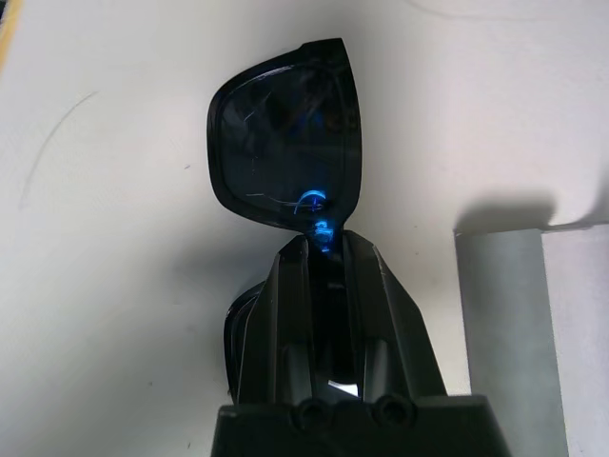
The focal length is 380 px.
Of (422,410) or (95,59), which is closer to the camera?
(422,410)

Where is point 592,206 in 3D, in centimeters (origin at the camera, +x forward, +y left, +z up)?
(17.5, -13.9, 1.1)

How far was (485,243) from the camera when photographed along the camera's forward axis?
155 mm

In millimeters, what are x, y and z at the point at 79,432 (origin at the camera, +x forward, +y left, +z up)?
(114, 68, -63)

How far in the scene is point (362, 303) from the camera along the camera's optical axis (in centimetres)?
9.3

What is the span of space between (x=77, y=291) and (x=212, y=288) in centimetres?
4.3

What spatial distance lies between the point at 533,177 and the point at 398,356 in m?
0.132

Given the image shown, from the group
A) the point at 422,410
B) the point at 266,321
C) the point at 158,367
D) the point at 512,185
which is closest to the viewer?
the point at 422,410

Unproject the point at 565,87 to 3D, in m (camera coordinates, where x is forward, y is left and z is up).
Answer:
(0.177, -0.127, 0.068)

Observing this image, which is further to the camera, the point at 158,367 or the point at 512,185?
the point at 512,185

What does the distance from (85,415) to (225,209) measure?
7.8cm

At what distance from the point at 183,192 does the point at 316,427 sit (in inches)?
3.59

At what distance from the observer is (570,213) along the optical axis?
0.562 feet

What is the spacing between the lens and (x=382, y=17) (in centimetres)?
15.4

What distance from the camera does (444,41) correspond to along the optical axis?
0.528 ft

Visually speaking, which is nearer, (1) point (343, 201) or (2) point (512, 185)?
(1) point (343, 201)

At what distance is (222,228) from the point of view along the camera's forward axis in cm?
13.0

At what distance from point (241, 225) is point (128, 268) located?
0.129 feet

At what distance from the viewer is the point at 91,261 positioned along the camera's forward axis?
121 mm

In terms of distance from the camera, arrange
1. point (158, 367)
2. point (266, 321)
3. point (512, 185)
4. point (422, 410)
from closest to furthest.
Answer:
point (422, 410) → point (266, 321) → point (158, 367) → point (512, 185)

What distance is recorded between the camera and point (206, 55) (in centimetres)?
13.4

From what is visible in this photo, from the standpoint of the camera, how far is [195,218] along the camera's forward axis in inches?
5.04

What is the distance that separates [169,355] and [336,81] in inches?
4.19
